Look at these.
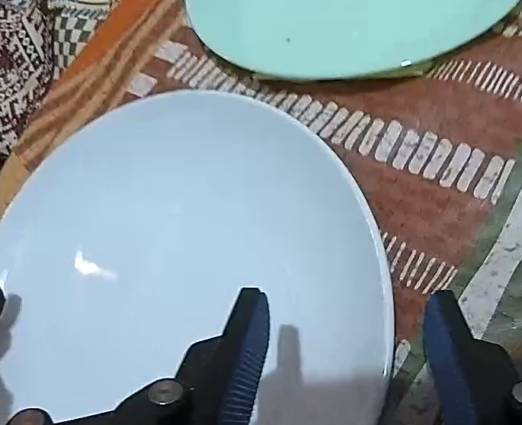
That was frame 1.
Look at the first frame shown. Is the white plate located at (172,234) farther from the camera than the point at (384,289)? yep
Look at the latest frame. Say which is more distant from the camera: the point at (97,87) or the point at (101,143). the point at (97,87)
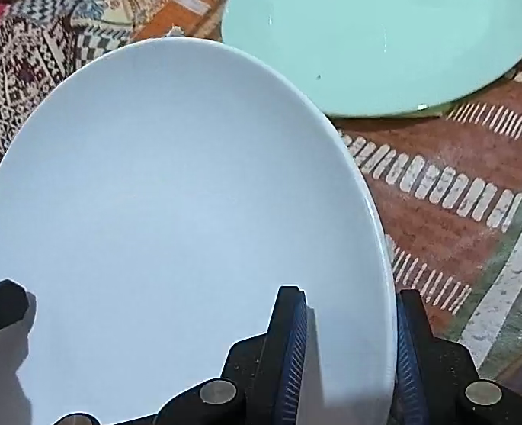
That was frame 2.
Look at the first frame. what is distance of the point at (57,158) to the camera 8.4 in
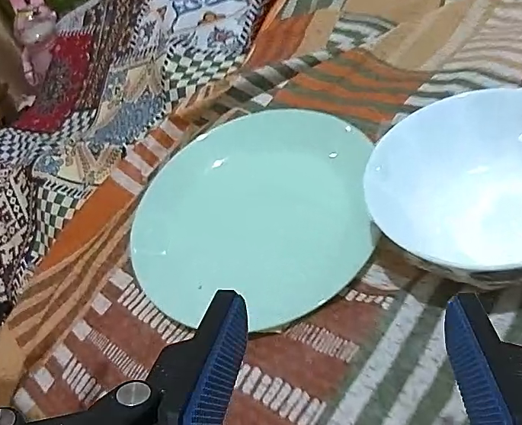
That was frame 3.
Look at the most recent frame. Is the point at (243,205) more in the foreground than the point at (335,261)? nope
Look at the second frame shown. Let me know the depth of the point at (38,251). 7.4 in
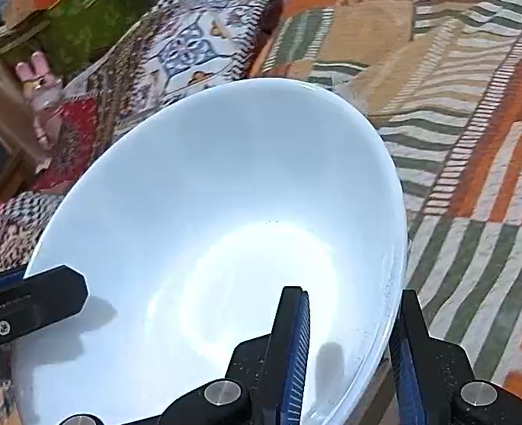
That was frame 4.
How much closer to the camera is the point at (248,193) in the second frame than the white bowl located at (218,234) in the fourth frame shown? 1.4 in
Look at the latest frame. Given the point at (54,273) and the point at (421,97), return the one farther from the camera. the point at (421,97)
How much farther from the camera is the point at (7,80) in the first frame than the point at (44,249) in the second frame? 14.2 in
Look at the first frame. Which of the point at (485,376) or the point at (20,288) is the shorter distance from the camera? the point at (485,376)
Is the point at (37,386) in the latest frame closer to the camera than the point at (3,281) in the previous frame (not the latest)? yep
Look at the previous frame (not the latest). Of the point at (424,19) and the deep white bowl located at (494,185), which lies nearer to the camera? the deep white bowl located at (494,185)
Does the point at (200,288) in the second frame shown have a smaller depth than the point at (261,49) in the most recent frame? yep
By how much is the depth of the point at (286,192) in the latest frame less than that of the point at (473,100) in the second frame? 1.0 in
